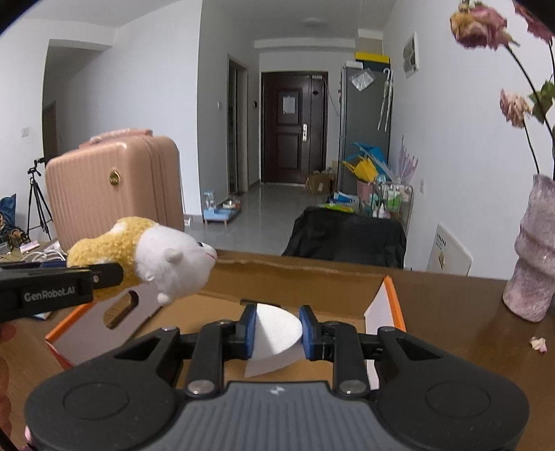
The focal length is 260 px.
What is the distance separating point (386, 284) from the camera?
279 millimetres

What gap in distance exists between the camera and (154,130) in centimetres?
238.6

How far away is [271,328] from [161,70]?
9.973 ft

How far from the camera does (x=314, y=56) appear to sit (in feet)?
11.099

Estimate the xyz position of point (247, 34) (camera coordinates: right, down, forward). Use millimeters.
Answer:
(-476, -3345, 2920)

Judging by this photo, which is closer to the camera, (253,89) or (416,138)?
(416,138)

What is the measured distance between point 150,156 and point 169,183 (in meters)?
0.074

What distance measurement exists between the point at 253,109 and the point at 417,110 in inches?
118.45

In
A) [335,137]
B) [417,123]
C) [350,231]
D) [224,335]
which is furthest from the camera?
[335,137]

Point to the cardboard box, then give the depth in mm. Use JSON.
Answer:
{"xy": [385, 305], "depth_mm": 262}

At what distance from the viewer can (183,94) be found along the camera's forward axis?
216.9 centimetres

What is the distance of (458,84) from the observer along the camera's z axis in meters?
0.806

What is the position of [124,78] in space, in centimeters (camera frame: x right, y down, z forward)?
(-182.9, -203.3, 213.1)

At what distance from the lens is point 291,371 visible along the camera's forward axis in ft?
0.819

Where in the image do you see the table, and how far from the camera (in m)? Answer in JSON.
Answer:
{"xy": [461, 312], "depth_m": 0.322}

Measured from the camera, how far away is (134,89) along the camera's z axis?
7.167ft

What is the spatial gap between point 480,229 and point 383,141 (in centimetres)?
201.6

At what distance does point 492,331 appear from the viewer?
27.4cm

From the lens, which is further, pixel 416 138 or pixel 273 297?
pixel 416 138
